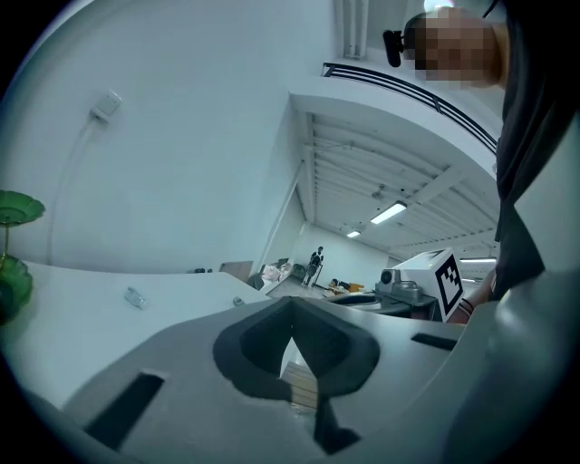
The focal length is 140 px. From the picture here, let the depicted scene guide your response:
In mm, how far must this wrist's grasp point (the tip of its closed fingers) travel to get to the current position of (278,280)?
3563

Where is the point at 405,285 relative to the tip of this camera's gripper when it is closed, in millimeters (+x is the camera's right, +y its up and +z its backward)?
(127, -12, -15)

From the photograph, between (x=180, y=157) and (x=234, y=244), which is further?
(x=234, y=244)

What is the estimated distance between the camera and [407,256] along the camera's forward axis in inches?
173.11

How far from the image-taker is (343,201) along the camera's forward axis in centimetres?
335.2

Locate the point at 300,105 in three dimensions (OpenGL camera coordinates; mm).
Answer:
(112, 1243, -1089)

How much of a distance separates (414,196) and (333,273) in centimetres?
362.1

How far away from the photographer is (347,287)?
4.541 m

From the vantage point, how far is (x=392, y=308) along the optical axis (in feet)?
0.337

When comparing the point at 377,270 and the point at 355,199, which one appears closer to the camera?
the point at 355,199

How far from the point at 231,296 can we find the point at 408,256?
6.327 m

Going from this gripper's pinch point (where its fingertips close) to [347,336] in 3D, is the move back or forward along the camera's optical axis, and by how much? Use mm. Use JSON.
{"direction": "back", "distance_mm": 59}

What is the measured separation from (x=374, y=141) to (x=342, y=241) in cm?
382.8

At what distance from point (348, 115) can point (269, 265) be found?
3.116 meters

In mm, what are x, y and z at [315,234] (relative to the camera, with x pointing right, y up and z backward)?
(960, -167, -4883)

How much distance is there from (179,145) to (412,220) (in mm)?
3909

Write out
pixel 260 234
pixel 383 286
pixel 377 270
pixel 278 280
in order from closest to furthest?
pixel 383 286, pixel 260 234, pixel 278 280, pixel 377 270

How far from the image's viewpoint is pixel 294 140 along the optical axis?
1.548m

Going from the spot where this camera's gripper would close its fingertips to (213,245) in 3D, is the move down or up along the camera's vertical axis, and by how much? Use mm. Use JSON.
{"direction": "down", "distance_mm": 61}

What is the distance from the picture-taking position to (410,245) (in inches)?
146.51

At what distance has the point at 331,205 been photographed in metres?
3.824

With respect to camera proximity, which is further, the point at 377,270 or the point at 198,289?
the point at 377,270

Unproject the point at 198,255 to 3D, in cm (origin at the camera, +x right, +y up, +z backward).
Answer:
(-60.7, -17.0, -80.7)

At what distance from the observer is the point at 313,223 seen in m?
4.934

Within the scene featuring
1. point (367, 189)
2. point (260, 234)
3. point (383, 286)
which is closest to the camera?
point (383, 286)

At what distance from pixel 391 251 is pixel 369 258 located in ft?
3.190

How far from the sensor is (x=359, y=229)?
4288 millimetres
